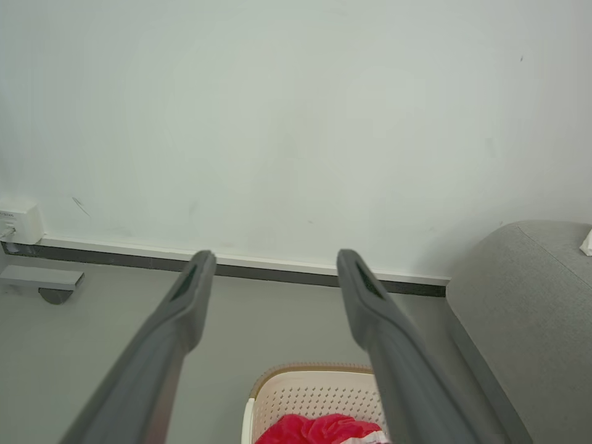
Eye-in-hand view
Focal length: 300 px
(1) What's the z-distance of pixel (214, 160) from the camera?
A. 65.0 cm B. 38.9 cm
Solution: A
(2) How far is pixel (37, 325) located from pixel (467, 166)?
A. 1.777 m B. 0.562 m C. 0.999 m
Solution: C
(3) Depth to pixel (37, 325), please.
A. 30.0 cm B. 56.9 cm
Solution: B
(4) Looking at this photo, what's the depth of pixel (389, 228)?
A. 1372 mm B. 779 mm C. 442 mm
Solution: B
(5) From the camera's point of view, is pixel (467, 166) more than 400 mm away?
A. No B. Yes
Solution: B
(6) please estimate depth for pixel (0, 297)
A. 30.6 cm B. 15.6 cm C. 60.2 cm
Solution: C
